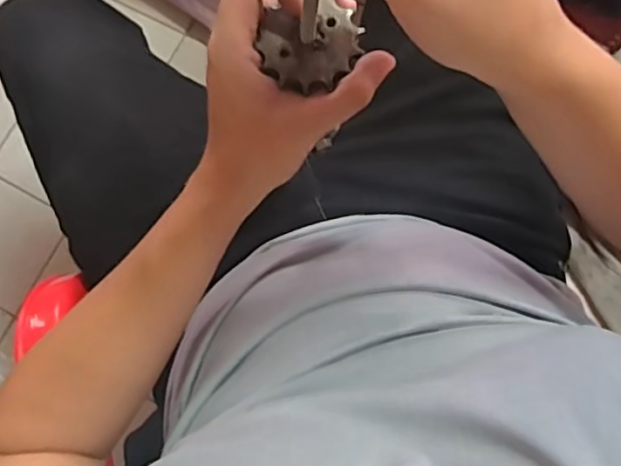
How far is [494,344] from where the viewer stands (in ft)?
0.967

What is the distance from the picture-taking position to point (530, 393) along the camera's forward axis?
0.249m

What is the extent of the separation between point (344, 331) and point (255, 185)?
0.098 meters

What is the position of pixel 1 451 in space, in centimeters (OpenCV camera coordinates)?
(-18.0, 12.7, 34.8)

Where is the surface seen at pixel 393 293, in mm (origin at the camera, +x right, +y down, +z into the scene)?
(50, 36, 354)

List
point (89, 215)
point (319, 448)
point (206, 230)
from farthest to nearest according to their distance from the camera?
point (89, 215)
point (206, 230)
point (319, 448)

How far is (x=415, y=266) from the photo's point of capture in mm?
367

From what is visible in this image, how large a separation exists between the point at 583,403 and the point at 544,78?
131 mm

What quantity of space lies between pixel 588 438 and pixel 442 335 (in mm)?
104

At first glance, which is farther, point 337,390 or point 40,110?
point 40,110

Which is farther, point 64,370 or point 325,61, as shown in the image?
point 64,370

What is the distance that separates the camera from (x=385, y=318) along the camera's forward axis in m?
0.342

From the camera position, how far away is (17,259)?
3.405 ft

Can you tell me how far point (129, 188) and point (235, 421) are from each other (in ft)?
0.858

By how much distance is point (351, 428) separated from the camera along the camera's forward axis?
26.3 centimetres

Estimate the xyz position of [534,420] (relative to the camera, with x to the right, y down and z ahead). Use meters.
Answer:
(0.089, 0.074, 0.235)

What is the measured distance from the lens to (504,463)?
22.6cm

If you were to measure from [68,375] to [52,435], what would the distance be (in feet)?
0.113

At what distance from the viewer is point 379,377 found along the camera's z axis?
298 mm

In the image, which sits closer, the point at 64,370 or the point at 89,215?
the point at 64,370

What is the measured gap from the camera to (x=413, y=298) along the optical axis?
1.141 ft

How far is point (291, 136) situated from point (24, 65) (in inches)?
14.59

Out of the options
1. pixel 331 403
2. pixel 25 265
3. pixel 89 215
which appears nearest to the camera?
pixel 331 403
